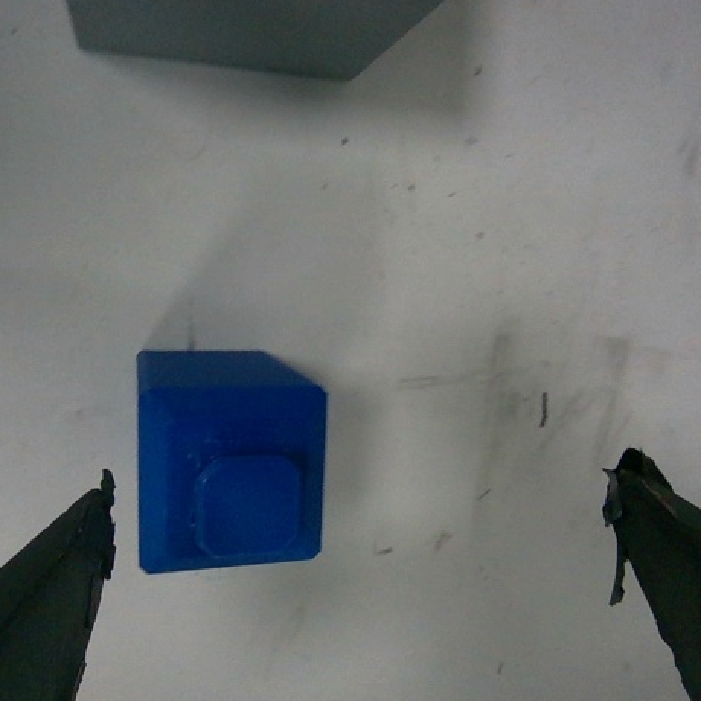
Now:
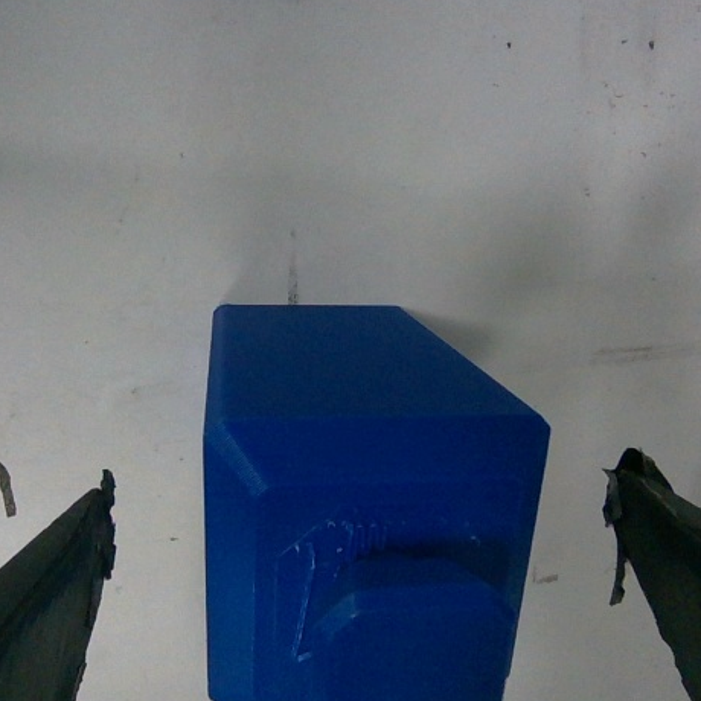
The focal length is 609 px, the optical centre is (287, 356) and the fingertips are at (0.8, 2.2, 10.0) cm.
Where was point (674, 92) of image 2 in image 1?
[428, 215]
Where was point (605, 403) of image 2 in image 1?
[411, 415]
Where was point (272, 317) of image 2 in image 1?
[177, 356]
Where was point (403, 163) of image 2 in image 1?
[262, 258]
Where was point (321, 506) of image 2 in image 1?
[203, 431]
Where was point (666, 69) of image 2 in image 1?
[422, 202]
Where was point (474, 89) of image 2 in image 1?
[306, 212]
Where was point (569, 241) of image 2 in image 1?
[373, 307]
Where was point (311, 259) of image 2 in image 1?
[203, 319]
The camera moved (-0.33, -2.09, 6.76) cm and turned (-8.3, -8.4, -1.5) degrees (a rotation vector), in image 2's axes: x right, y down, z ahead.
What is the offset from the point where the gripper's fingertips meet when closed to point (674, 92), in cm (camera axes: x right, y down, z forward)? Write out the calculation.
Match in image 1: (428, 215)
Lens distortion: small
Without the rotation = (428, 215) rotated by (8.3, 8.4, 1.5) degrees = (541, 114)
Disparity in x = 541 - 674 = -133 px
Pixels from centre = 541 - 287 = 254 px
Depth = (focal length * move right - pixels from centre * move ahead) / disparity = (609 * (-0.33) - 254 * 6.76) / (-133) = (-200.97 - 1717.04) / (-133) = -1918.01 / (-133) = 14.4 cm
Right of the camera ~ 9.3 cm
Down from the camera ~ -6.3 cm
Offset = (right, down, depth) - fingertips = (9.3, -6.3, 14.4) - (0.8, 2.2, 10.0) = (8.5, -8.5, 4.4) cm
If I closed now, would that point be between the fingertips? no
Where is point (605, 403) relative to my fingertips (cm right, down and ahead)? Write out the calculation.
Match in image 1: (411, 415)
Lens distortion: small
Without the rotation = (411, 415) rotated by (8.3, 8.4, 1.5) degrees = (506, 332)
Disparity in x = 506 - 605 = -99 px
Pixels from centre = 506 - 287 = 219 px
Depth = (focal length * move right - pixels from centre * move ahead) / disparity = (609 * (-0.33) - 219 * 6.76) / (-99) = (-200.97 - 1480.44) / (-99) = -1681.41 / (-99) = 17.0 cm
Right of the camera = (x - centre x) * depth / focal length = (605 - 287) * 17.0 / 609 = 8.9 cm
Down from the camera = (y - centre y) * depth / focal length = (403 - 356) * 17.0 / 609 = 1.3 cm
Offset = (right, down, depth) - fingertips = (8.9, 1.3, 17.0) - (0.8, 2.2, 10.0) = (8.1, -0.9, 7.0) cm
If I closed now, would that point be between the fingertips? no
